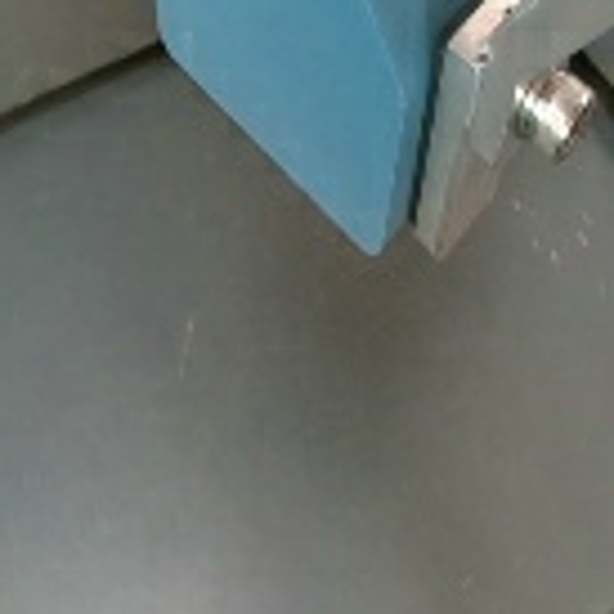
estimated depth of the point at column 302, row 284 (millimeters) = 237
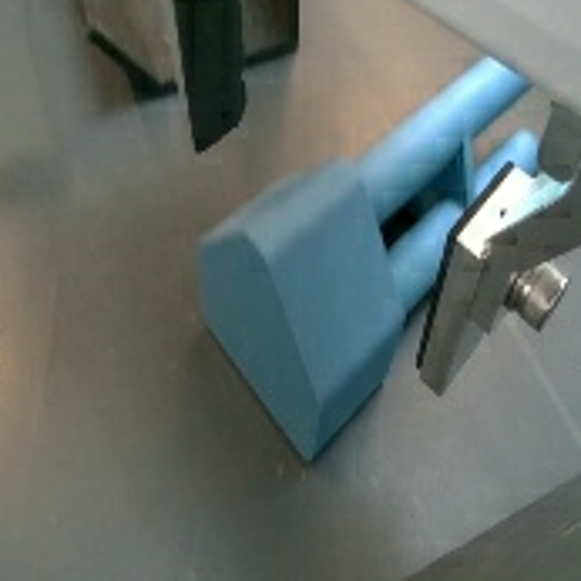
estimated depth of the point at column 146, row 246 (millimeters) = 226
